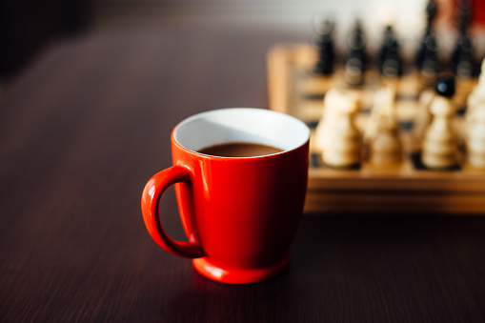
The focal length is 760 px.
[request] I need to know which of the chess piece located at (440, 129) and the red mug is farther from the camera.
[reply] Looks like the chess piece.
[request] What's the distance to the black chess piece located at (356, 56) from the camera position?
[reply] Approximately 805 mm.
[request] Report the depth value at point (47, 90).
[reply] Point (47, 90) sits about 779 mm away.
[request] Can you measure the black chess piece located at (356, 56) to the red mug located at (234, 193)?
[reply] Close to 411 mm.
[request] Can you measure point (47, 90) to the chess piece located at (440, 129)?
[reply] It comes to 415 mm.
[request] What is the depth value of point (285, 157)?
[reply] 435 mm, roughly.
